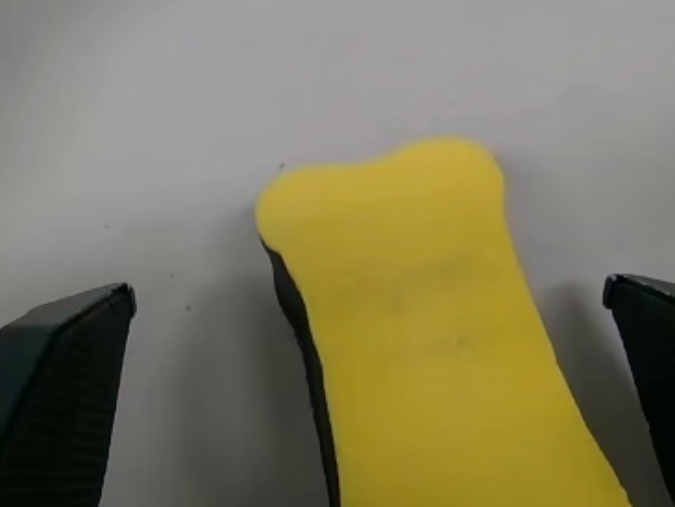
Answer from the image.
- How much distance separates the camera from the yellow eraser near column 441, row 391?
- 9.2 centimetres
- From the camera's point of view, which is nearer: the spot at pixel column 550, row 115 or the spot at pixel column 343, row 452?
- the spot at pixel column 343, row 452
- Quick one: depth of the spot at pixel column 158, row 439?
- 10.6 centimetres
